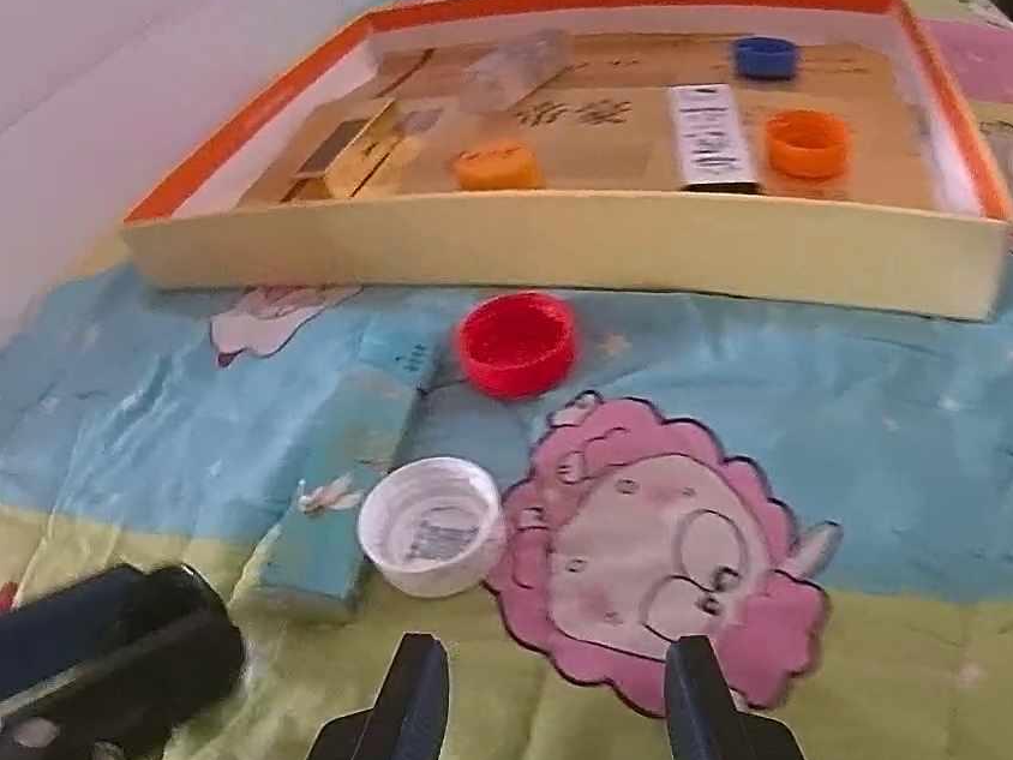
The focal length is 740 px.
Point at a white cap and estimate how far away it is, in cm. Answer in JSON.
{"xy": [432, 527], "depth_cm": 15.9}
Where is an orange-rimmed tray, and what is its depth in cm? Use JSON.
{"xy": [576, 249], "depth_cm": 20.1}
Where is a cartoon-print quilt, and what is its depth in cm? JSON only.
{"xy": [936, 483], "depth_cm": 15.2}
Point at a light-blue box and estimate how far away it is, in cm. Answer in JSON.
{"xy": [342, 489], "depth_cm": 16.6}
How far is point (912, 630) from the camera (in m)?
0.132
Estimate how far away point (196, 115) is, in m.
0.383
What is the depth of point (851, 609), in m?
0.138
